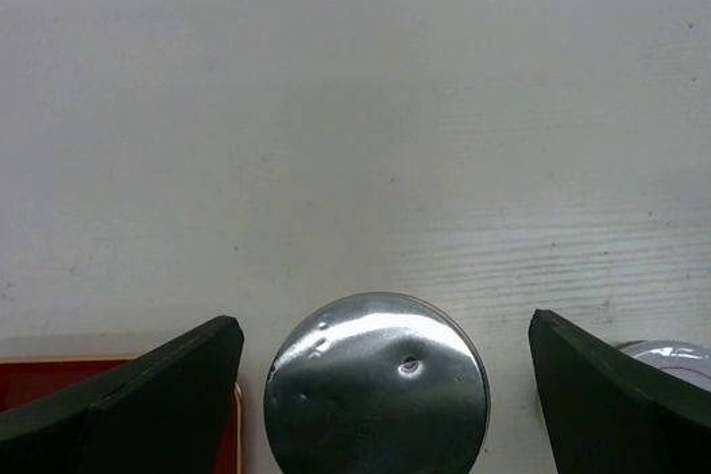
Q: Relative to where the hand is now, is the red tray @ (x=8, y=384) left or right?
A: left
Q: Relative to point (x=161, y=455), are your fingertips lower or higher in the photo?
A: higher
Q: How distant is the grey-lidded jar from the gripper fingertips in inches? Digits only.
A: 0.8
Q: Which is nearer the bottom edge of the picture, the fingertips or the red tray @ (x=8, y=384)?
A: the red tray @ (x=8, y=384)
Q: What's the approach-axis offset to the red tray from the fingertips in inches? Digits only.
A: 2.1
